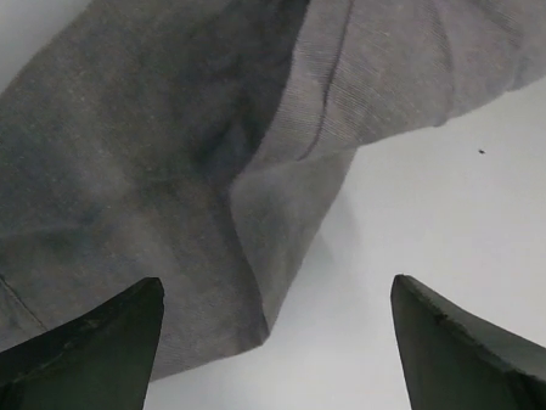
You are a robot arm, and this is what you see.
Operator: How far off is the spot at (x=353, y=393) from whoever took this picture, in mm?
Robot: The spot at (x=353, y=393) sits about 196 millimeters away.
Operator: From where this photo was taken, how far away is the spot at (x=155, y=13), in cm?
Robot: 14 centimeters.
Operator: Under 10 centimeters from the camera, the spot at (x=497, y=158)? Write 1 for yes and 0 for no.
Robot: 0
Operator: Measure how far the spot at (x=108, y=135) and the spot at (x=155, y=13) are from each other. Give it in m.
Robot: ~0.04 meters
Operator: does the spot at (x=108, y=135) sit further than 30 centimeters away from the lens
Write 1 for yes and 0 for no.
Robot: 0
